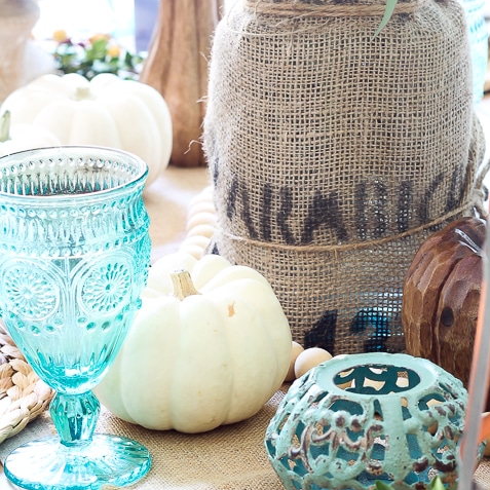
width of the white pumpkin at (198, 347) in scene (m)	0.11
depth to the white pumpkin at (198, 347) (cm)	117
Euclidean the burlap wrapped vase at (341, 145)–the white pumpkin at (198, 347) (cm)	16
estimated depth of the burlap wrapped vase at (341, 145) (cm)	125
